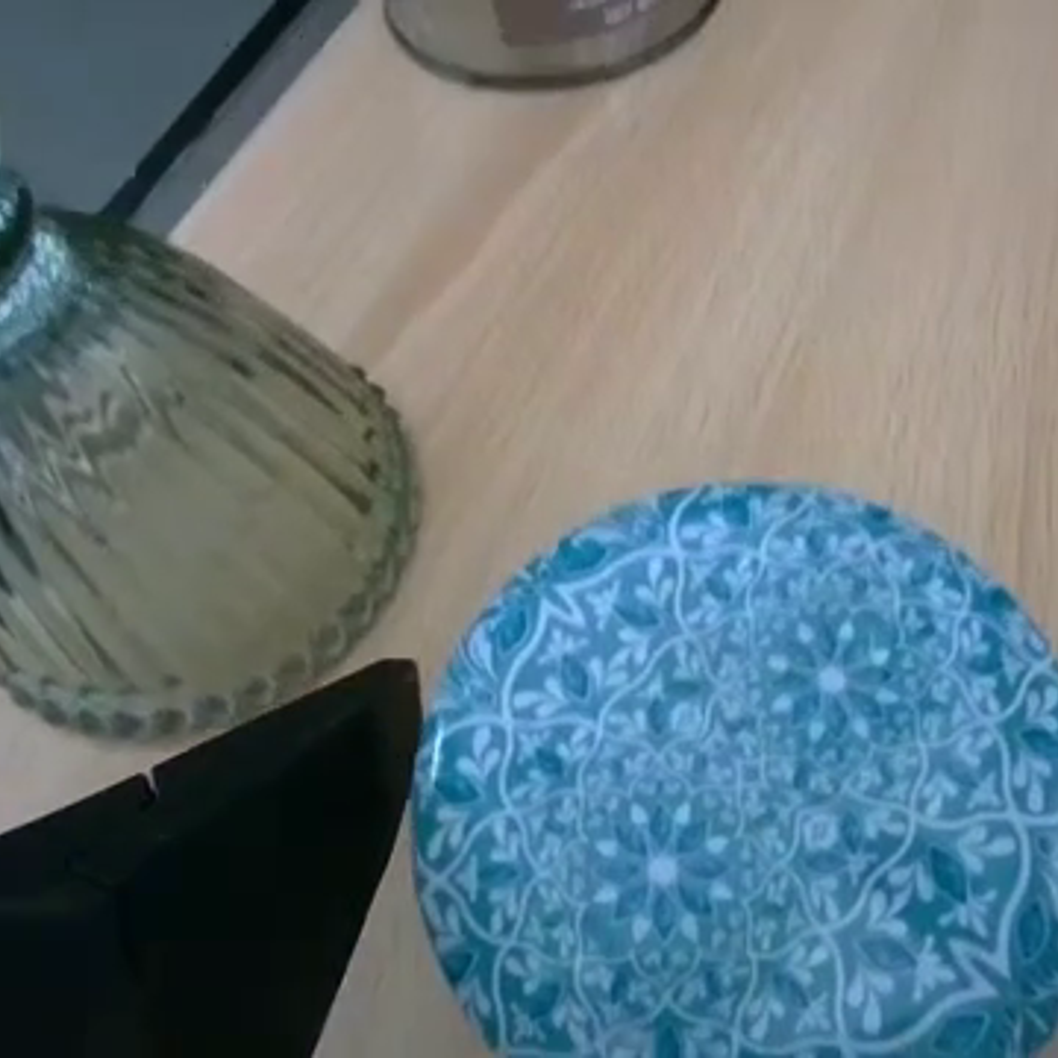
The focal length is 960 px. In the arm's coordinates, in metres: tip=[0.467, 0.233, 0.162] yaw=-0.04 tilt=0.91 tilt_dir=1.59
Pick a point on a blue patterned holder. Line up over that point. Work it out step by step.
Blue patterned holder: at (759, 812)
Spot straight below the gripper: (748, 705)
Gap right in the image ≈ 0.001 m
Gap up in the image ≈ -0.019 m
Image right, in the arm's axes = (cos(yaw), sin(yaw)) = (cos(-0.04), sin(-0.04)) = (0.999, -0.040)
Image up, in the arm's axes = (-sin(yaw), cos(yaw)) = (0.040, 0.999)
Move = gap right × image right + gap up × image up = 0.001 × (0.999, -0.040) + (-0.019) × (0.040, 0.999) = (0.000, -0.019) m
Target = tip + move = (0.467, 0.233) + (0.000, -0.019) = (0.467, 0.214) m
Length of the move = √(0.000² + (-0.019)²) = 0.019 m
Lined up to begin with (within 0.02 m)? 0.019 < 0.02, so yes
